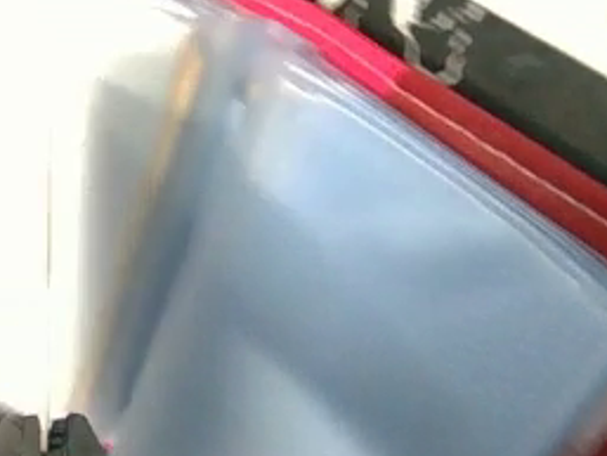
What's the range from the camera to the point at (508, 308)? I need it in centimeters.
13.7 cm
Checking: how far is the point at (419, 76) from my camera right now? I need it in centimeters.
14.5 cm
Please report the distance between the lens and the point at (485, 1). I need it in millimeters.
95 mm
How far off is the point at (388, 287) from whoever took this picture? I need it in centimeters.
14.7 cm
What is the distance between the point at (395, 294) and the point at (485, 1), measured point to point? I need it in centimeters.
5.9 cm
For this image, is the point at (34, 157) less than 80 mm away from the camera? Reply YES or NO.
NO
